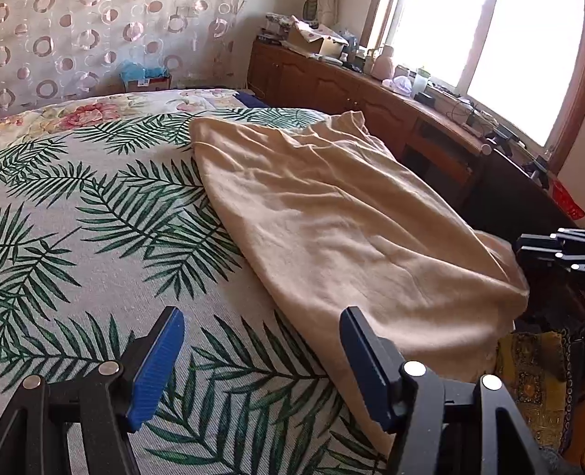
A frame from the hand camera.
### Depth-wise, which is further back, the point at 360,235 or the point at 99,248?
The more distant is the point at 360,235.

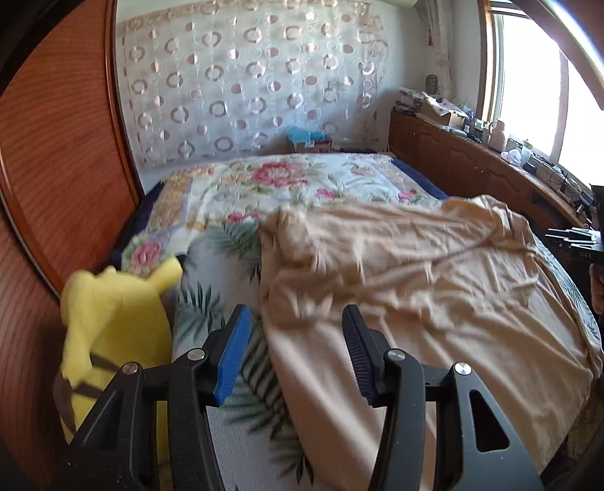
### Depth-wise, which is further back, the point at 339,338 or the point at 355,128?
The more distant is the point at 355,128.

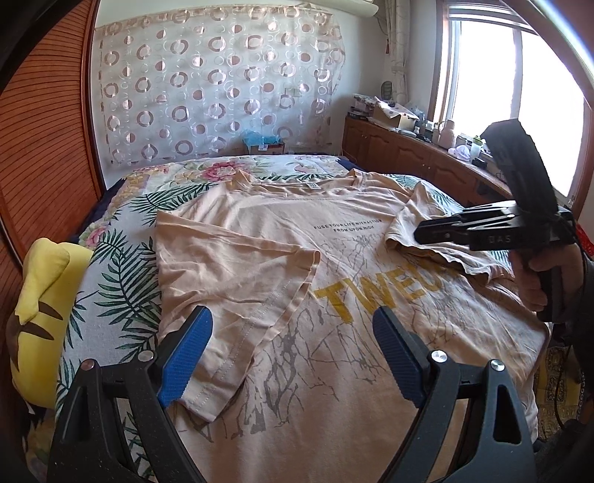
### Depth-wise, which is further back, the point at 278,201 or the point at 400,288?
The more distant is the point at 278,201.

